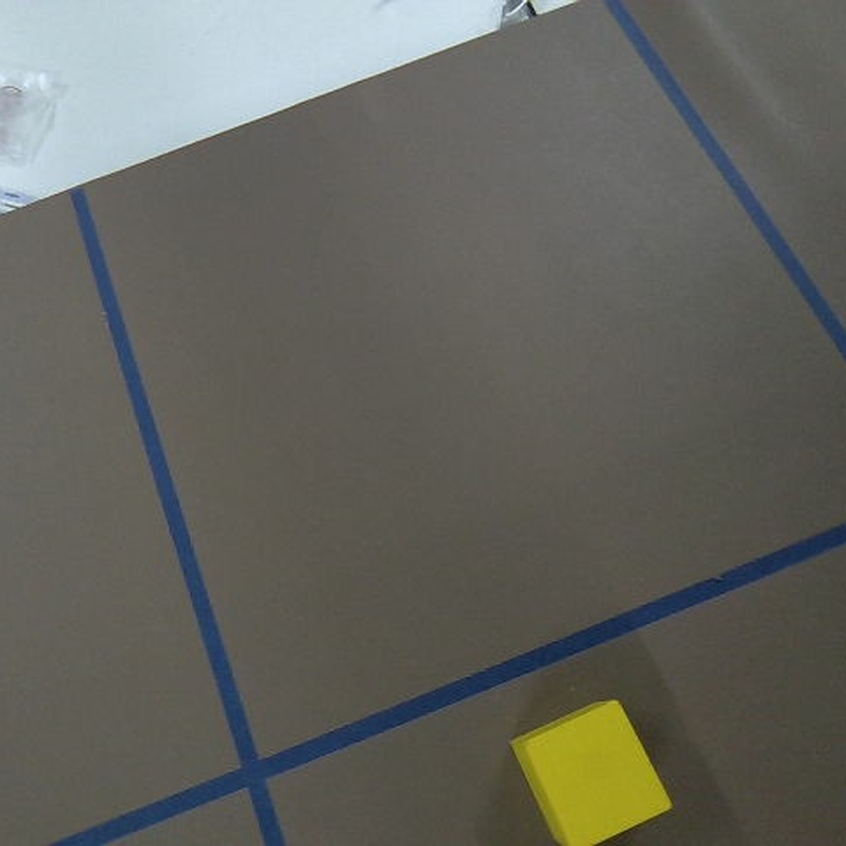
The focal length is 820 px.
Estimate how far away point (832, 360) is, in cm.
47.7
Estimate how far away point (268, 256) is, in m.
0.54
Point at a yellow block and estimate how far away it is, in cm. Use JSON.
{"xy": [591, 774], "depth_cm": 37.4}
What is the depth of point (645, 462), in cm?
46.8
